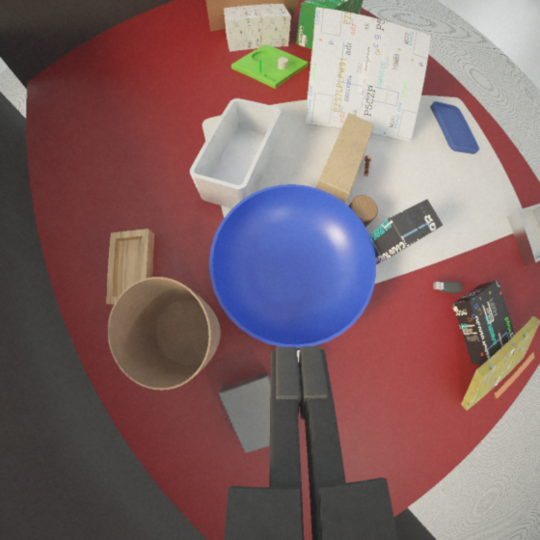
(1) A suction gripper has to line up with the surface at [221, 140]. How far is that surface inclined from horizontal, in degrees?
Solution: Approximately 90°
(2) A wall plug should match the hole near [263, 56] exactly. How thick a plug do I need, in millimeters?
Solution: Approximately 40mm
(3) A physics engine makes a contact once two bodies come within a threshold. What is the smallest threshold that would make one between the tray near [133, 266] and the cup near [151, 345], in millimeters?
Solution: Approximately 13mm
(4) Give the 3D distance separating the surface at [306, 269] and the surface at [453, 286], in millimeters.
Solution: Approximately 188mm
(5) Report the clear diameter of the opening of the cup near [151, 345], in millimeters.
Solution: Approximately 85mm
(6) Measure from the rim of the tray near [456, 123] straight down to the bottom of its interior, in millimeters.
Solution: Approximately 9mm
